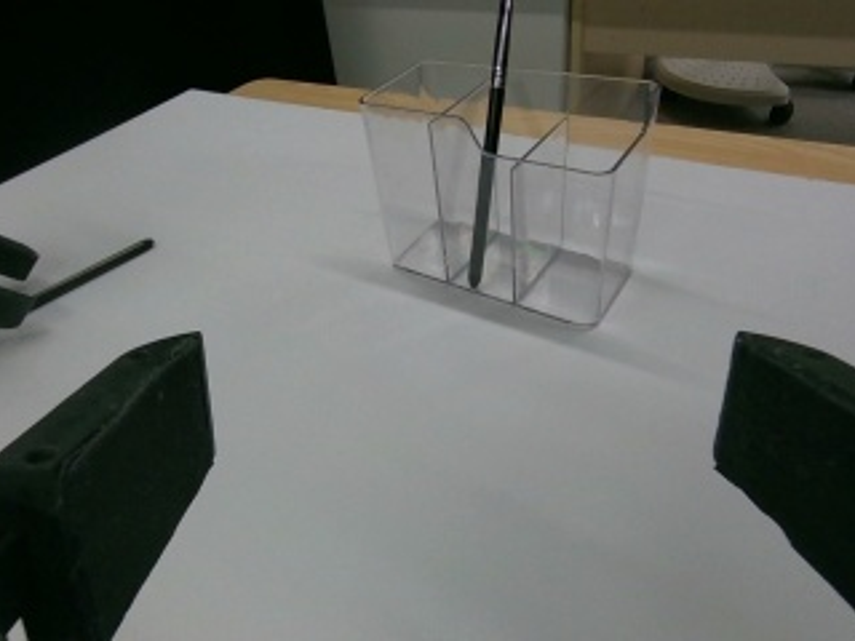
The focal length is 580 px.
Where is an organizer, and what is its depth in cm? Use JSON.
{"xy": [570, 279], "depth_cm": 27.4}
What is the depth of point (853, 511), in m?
0.072
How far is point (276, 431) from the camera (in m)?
0.266
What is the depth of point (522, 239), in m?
0.274
